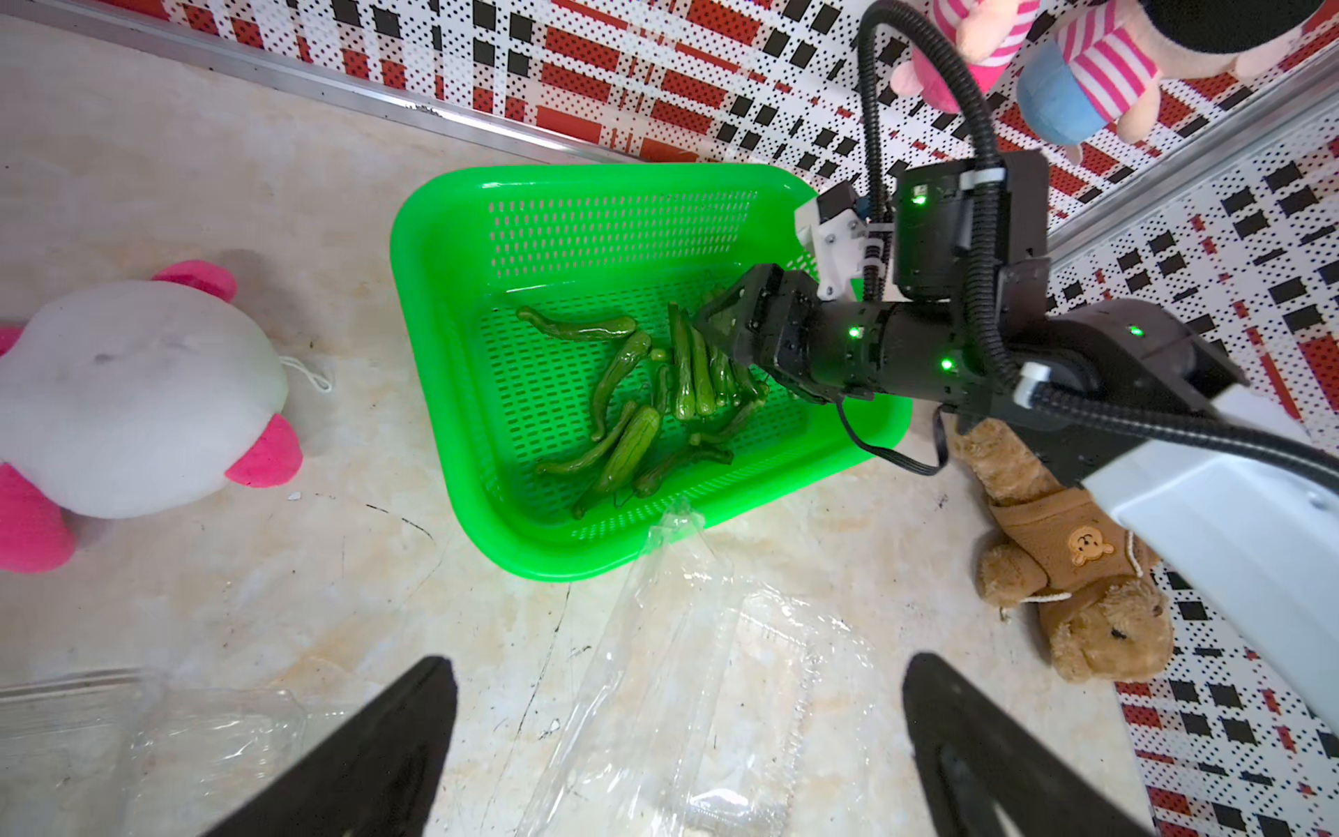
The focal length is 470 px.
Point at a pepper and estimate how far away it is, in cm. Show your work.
Location: (621, 326)
Edge pixels: (524, 321), (634, 331)
Span in pixels = √((634 - 524)² + (331 - 321)²) = 110 px
True span ≈ 9.4 cm
Distance = focal length · true span / span in pixels = 470 · 9.4 / 110 = 40.2 cm
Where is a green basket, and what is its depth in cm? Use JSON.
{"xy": [588, 242], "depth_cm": 40.4}
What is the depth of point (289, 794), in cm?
6.1
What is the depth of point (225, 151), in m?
0.361
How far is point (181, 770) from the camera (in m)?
0.251
